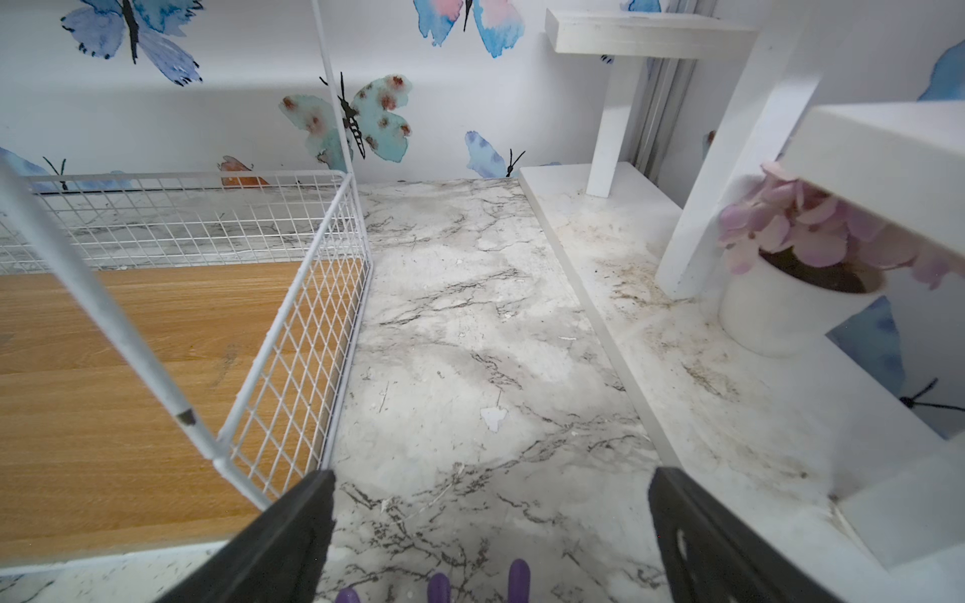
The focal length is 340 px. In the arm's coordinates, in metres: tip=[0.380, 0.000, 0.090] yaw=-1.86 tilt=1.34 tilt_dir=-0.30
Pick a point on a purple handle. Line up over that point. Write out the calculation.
Purple handle: at (517, 570)
Spot straight below the gripper: (480, 577)
Gap right in the picture ≈ 0.014 m
Gap up in the picture ≈ -0.002 m
Picture right, in the arm's axes = (cos(yaw), sin(yaw)) = (cos(-1.86), sin(-1.86)) = (-0.285, -0.958)
Picture up, in the arm's axes = (-sin(yaw), cos(yaw)) = (0.958, -0.285)
Move = gap right * picture right + gap up * picture up = 0.014 * (-0.285, -0.958) + (-0.002) * (0.958, -0.285) = (-0.006, -0.013) m
Target = tip + move = (0.380, 0.000) + (-0.006, -0.013) = (0.374, -0.013) m
Length of the move = sqrt((-0.006)^2 + (-0.013)^2) = 0.014 m
Lined up to begin with (within 0.02 m)? 0.014 < 0.02, so yes
